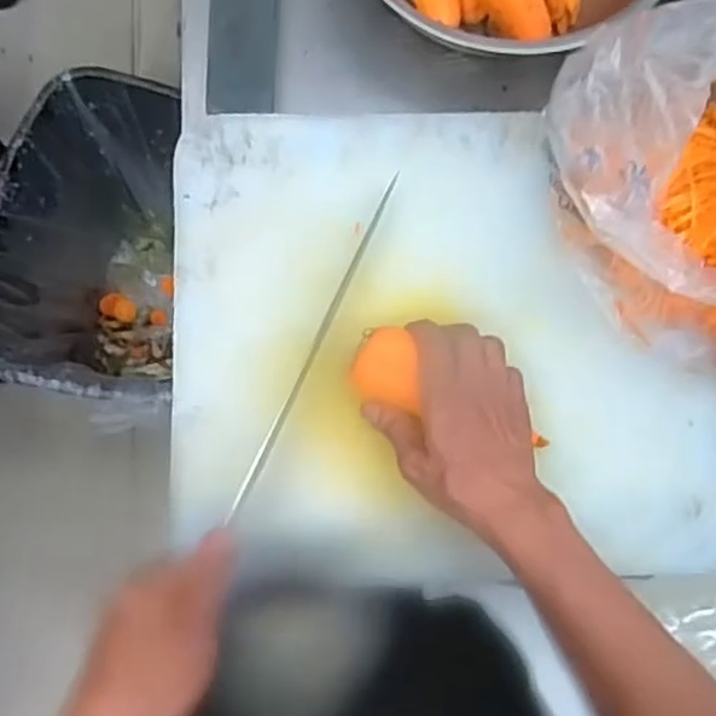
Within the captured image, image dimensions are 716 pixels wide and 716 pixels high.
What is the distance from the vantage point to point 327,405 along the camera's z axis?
1.693 ft

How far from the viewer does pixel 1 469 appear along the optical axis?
134.3cm

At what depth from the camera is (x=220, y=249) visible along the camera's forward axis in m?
0.533

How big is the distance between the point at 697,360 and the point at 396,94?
0.311 metres

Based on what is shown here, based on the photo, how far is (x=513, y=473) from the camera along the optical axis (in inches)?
17.54

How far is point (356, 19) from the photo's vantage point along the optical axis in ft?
1.956

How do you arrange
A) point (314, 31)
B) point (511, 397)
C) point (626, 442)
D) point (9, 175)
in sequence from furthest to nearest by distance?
point (9, 175) > point (314, 31) > point (626, 442) > point (511, 397)

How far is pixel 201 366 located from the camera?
515 millimetres

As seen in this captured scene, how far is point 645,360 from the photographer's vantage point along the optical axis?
0.527m

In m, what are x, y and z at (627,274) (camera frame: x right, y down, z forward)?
(0.184, -0.057, 0.507)

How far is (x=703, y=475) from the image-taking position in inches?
20.16

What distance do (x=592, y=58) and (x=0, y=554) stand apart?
1.294 metres

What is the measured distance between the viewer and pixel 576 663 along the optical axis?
14.94 inches

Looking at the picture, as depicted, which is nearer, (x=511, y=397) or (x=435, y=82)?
(x=511, y=397)

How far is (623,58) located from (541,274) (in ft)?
0.505

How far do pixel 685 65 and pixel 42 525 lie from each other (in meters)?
1.319

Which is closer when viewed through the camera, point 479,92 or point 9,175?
point 479,92

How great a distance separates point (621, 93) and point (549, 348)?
0.588 feet

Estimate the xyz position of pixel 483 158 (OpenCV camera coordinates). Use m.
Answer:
(0.094, -0.149, 0.556)

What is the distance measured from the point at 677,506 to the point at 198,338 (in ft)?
1.168

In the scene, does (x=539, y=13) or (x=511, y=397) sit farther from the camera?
(x=539, y=13)

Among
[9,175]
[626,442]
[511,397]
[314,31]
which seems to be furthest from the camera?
[9,175]

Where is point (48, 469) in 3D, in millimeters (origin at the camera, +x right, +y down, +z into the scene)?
(-583, 210, 1382)
